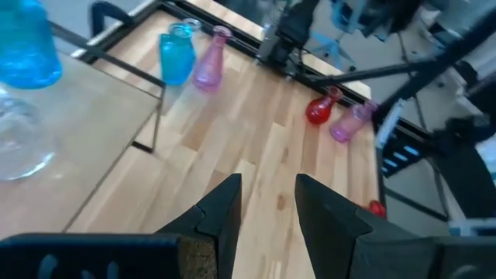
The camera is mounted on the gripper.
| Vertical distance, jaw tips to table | 34 cm. |
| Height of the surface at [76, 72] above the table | 15 cm. |
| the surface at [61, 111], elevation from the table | 15 cm. |
